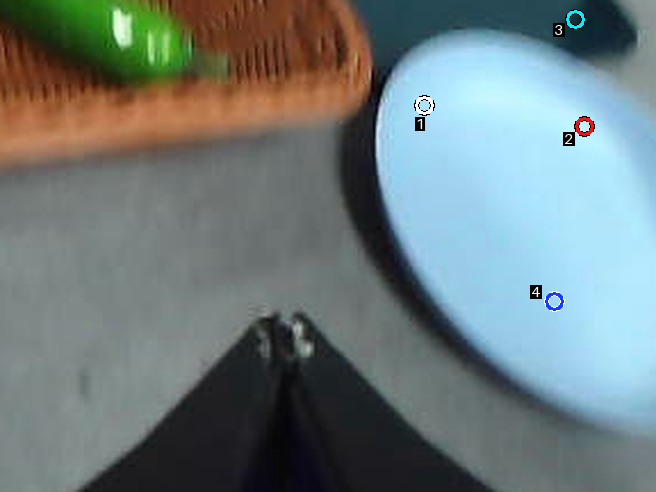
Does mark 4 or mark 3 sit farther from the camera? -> Mark 3.
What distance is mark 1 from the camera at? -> 478 mm.
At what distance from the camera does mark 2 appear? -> 532 mm.
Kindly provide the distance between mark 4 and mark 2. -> 115 mm.
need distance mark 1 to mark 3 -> 156 mm.
